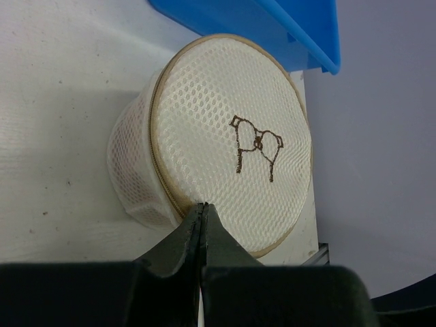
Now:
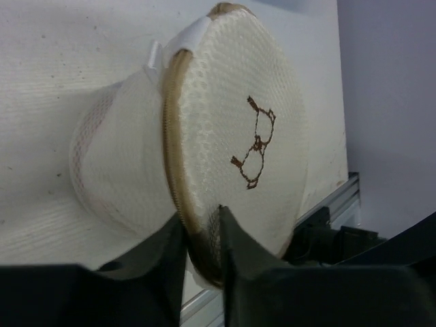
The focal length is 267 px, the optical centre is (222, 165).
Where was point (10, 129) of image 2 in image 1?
[9, 159]
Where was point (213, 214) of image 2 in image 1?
moved
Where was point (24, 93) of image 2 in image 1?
[32, 128]
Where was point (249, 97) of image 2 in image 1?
moved
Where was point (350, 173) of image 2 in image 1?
[320, 243]
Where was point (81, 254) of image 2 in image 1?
hidden
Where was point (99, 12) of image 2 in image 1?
[114, 70]
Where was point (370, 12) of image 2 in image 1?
[331, 103]
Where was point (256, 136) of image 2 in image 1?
moved
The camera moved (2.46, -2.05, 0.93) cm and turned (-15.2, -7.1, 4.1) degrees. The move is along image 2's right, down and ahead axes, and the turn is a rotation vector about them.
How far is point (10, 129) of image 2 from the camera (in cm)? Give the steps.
Same point in image 1: (9, 159)
Lens distortion: small
Corrected for the turn = (9, 159) rotated by (15.2, 7.1, -4.1) degrees = (50, 103)
Disparity in x = 50 - 10 = 40 px
Pixels from centre = 50 - 222 = -172 px
Depth = (focal length * move right - pixels from centre * move ahead) / disparity = (267 * 2.46 - (-172) * 0.93) / 40 = (656.82 - (-159.96)) / 40 = 816.78 / 40 = 20.4 cm
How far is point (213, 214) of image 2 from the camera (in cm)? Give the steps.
Same point in image 1: it moved, so can't triangulate
Depth by eye ≈ 13.1 cm
